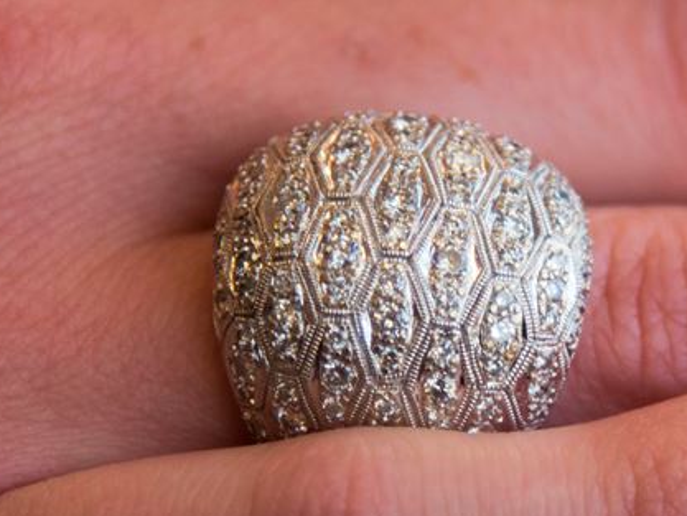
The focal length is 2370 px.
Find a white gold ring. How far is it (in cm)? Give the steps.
Location: (397, 277)
Endpoints: (216, 281), (587, 274)
Apparent size = √((587 − 216)² + (281 − 274)²) = 371 px
Physical size ≈ 2.3 cm
Distance = focal length × physical size ÷ apparent size = 2370 × 2.3 ÷ 371 = 14.7 cm
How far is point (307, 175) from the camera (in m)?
0.148
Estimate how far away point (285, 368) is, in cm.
14.6
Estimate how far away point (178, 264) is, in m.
0.156
